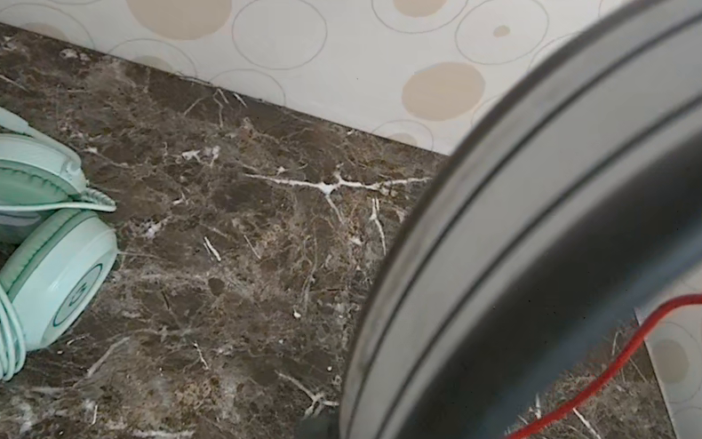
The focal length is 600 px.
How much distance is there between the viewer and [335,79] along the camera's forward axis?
702 millimetres

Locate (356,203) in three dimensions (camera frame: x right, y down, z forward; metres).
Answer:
(0.007, -0.022, 0.715)

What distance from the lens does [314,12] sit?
612 mm

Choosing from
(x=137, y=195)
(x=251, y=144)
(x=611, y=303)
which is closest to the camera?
(x=611, y=303)

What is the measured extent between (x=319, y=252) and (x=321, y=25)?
0.231 m

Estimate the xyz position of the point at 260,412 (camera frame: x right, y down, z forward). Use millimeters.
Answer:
(-79, 153, 561)

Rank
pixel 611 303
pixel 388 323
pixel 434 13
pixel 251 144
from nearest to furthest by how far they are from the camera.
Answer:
pixel 611 303 → pixel 388 323 → pixel 434 13 → pixel 251 144

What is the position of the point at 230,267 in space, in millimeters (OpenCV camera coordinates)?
(-118, 40, 601)

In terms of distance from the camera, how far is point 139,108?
2.028 feet

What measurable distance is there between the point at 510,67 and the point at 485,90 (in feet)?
0.153

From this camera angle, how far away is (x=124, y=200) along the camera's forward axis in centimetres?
57.4

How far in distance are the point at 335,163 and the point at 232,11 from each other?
21.2 centimetres

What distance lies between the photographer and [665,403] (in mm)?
839

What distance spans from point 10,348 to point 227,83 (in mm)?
364

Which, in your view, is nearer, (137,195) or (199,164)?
(137,195)

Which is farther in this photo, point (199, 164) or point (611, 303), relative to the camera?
point (199, 164)

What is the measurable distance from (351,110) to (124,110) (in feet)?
0.898

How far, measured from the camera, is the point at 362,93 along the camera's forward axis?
72.6 cm

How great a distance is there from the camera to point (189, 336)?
555 millimetres

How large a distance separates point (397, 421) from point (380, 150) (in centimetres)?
71.3

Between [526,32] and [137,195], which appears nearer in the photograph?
[137,195]

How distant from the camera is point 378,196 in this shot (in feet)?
2.417

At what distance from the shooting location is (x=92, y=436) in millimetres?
93
